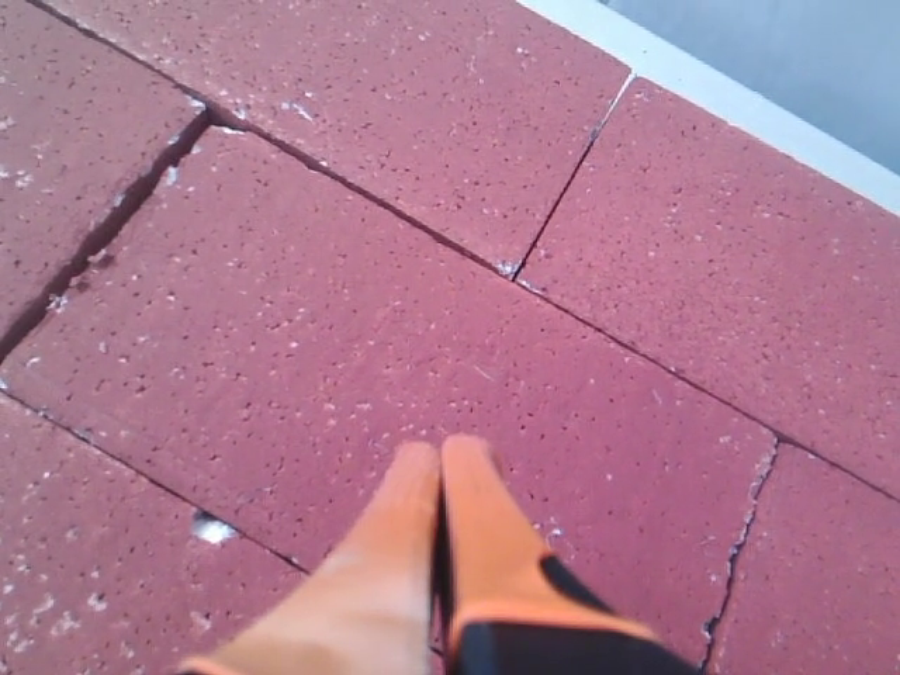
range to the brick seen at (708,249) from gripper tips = 19.1 cm
